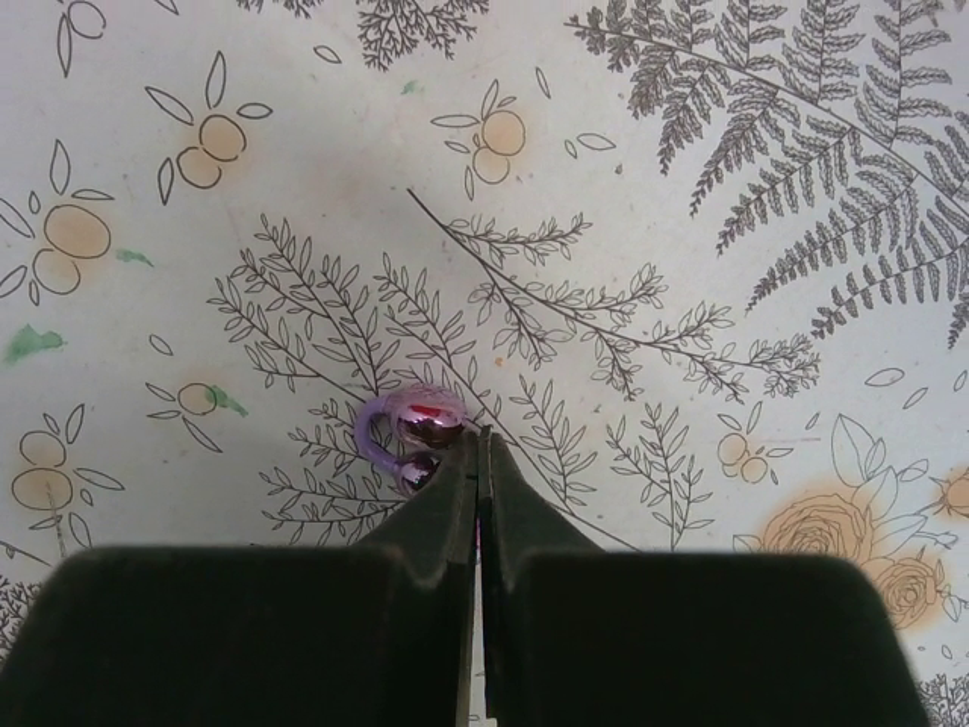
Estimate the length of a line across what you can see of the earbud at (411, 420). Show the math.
True size ~ 2.5 cm
Opposite edges: (380, 467), (434, 387)
Size in pixels = sqrt((434 - 380)**2 + (467 - 387)**2) = 97 px
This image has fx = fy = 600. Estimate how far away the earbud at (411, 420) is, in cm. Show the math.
Distance from the camera = focal length * true size / size in pixels = 600 * 2.5 / 97 = 15.5 cm
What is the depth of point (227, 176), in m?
0.128
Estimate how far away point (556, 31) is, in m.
0.131
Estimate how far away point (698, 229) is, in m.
0.149
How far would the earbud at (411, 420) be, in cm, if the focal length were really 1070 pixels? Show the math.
Distance from the camera = focal length * true size / size in pixels = 1070 * 2.5 / 97 = 27.6 cm
